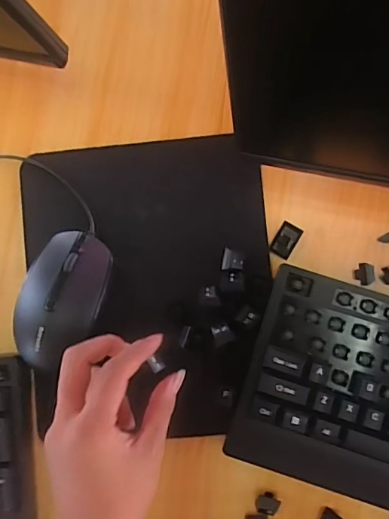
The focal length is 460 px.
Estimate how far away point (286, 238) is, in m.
0.362
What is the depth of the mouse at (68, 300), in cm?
35.7
